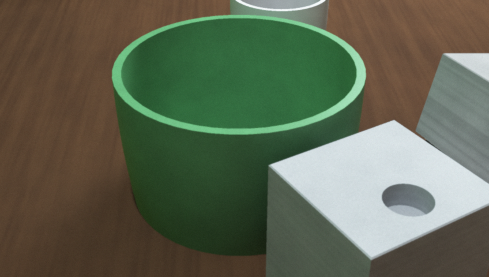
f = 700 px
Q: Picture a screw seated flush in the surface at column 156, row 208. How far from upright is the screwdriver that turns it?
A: Approx. 84 deg
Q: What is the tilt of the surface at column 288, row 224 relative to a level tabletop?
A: Approx. 90 deg
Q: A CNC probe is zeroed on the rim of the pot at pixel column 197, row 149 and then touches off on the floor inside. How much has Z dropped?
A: Approx. 6.5 cm
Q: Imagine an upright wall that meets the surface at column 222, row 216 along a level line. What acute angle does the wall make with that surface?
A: Approx. 5 deg
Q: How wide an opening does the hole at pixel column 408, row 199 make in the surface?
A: Approx. 1.9 cm
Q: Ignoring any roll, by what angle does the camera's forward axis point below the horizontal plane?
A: Approx. 33 deg
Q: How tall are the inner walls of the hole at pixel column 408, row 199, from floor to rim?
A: Approx. 1.0 cm
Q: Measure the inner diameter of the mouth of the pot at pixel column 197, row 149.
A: Approx. 10.7 cm
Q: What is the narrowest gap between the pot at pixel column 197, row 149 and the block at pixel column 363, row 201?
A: Approx. 1.0 cm
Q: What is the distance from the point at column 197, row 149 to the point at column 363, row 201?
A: Approx. 7.2 cm
